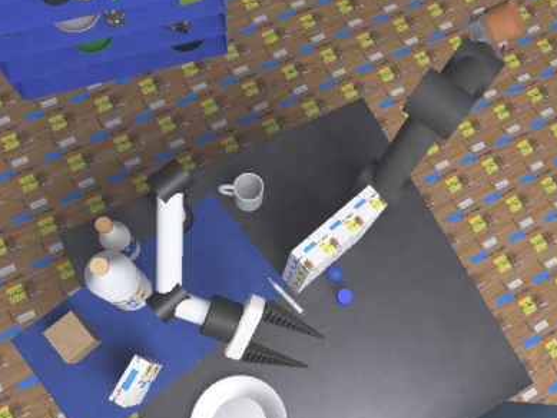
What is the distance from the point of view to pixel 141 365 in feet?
3.747

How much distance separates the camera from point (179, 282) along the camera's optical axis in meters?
1.042

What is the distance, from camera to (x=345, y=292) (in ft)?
4.392

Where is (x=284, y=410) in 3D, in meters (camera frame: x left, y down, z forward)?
(-0.014, 0.436, 1.281)

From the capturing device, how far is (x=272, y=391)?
1.290 metres

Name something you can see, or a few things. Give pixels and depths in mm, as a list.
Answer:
- bottle (118, 238): 1211 mm
- box (135, 381): 1134 mm

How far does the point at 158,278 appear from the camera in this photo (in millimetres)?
1035

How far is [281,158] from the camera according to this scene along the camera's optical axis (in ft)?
4.779

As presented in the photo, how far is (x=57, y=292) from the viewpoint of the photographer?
205.4cm

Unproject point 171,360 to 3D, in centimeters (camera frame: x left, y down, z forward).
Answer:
(23.4, 33.1, 131.1)

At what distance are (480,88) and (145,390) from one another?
92.9 centimetres

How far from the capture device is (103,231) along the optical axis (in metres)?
1.148
